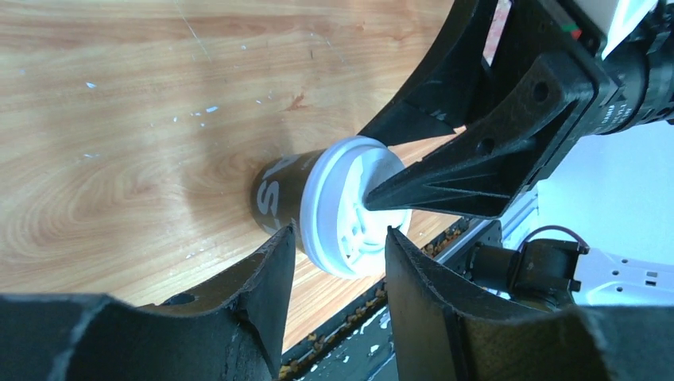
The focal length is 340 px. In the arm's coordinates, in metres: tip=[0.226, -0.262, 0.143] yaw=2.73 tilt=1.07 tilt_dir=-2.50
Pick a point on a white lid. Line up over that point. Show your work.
White lid: pixel (342, 229)
Where the gripper would land: (214, 213)
Gap right in the picture ~ 0.026 m
Gap up in the picture ~ -0.003 m
Picture right, in the arm's axes = (cos(yaw), sin(yaw)) = (cos(2.73), sin(2.73)) = (-0.916, 0.400)
Picture up, in the arm's axes = (-sin(yaw), cos(yaw)) = (-0.400, -0.916)
Move = gap right * picture right + gap up * picture up = 0.026 * (-0.916, 0.400) + (-0.003) * (-0.400, -0.916) = (-0.023, 0.013) m
Goal = tip + move = (0.226, -0.262) + (-0.023, 0.013) = (0.203, -0.249) m
Distance to move = sqrt((-0.023)**2 + 0.013**2) = 0.026 m
Lined up to begin with (within 0.02 m)? 0.026 >= 0.02, so no
